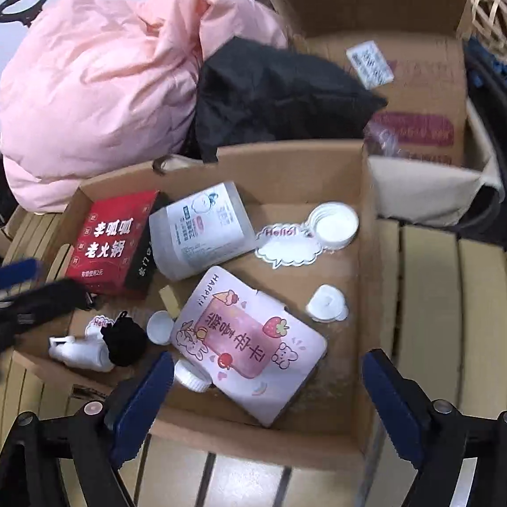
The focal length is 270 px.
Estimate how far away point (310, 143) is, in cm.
19.0
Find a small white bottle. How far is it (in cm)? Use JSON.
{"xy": [77, 354], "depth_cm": 20.0}
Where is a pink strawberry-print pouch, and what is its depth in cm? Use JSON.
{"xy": [246, 336], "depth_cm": 18.3}
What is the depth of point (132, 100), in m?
0.21
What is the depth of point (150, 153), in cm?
26.8
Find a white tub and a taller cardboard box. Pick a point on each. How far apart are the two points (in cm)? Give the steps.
White tub: at (203, 234), depth ≈ 20.2 cm
Taller cardboard box: at (414, 92), depth ≈ 24.1 cm
Difference in the image plane ≈ 29.9 cm
Depth difference = 24.1 - 20.2 = 3.9 cm
Total distance = sqrt(difference in the image plane^2 + depth difference^2) = sqrt(29.9^2 + 3.9^2) = 30.2 cm
